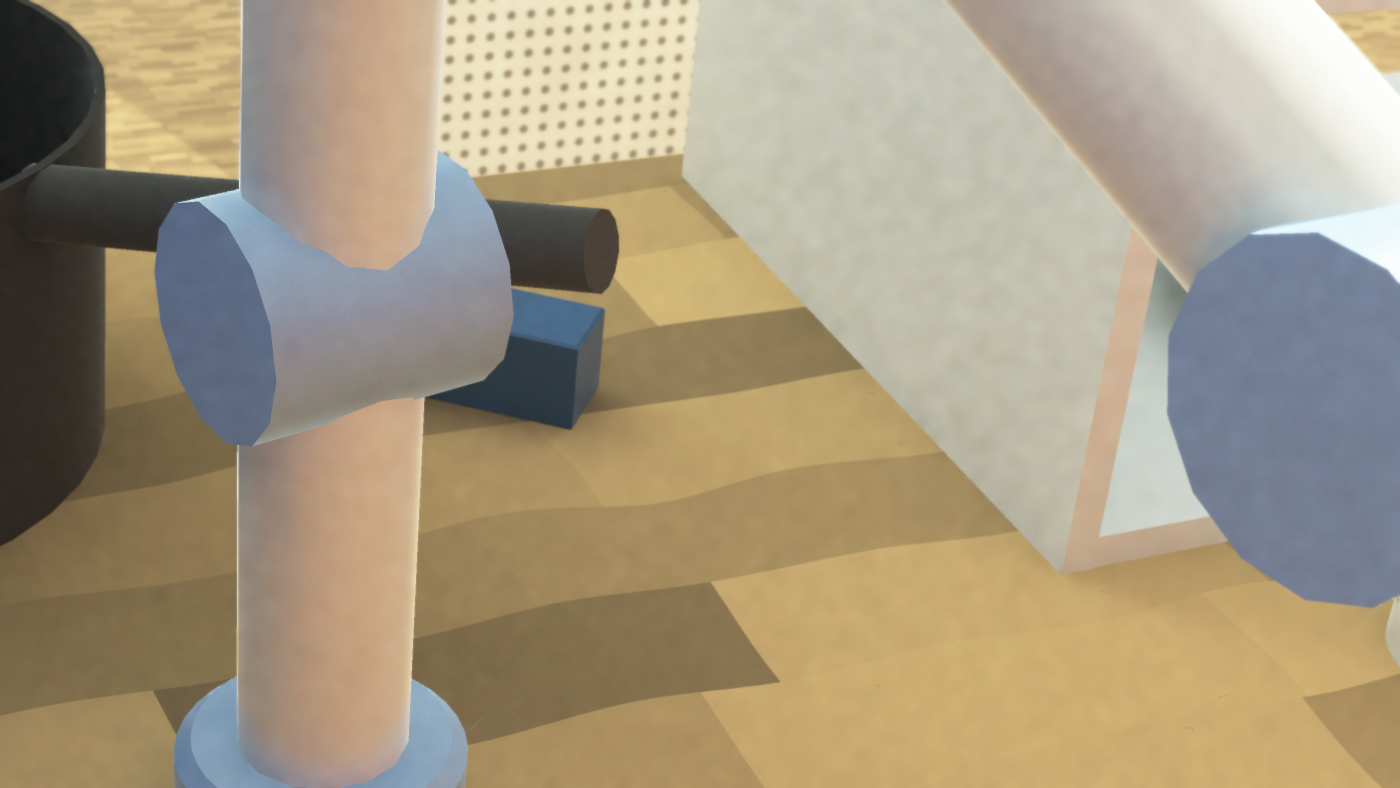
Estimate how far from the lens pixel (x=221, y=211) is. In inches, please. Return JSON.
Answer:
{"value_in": 20.9}
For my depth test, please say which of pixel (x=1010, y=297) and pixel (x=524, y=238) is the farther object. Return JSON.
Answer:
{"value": "pixel (x=1010, y=297)"}
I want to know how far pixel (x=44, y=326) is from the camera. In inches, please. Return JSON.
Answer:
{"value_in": 28.3}
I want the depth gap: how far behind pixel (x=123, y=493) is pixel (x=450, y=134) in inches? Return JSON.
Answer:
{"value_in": 57.5}
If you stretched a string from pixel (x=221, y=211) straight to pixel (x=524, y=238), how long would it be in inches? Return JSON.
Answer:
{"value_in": 4.7}
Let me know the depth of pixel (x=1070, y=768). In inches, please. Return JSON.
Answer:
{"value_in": 27.4}
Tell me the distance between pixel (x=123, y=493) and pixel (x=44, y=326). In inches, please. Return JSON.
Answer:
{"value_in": 2.7}
